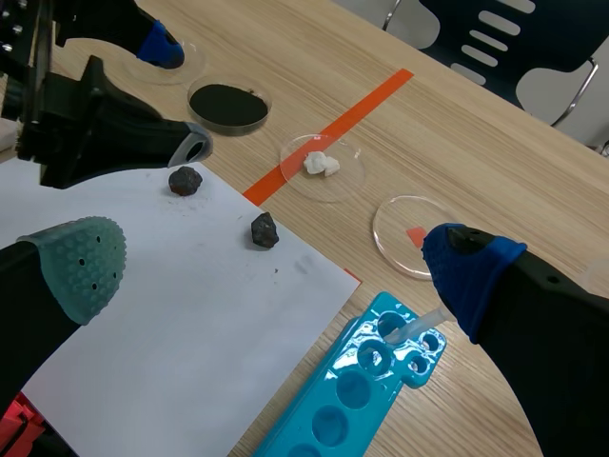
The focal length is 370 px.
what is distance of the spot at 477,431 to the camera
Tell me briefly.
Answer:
Looks like 267 mm.
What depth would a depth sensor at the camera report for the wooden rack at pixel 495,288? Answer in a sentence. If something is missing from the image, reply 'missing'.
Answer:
missing
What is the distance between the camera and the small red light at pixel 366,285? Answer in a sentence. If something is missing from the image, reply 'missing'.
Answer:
missing
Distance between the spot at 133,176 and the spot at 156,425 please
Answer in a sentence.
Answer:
That's roughly 206 mm.
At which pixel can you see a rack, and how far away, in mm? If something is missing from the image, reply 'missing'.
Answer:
366,382, 201 mm
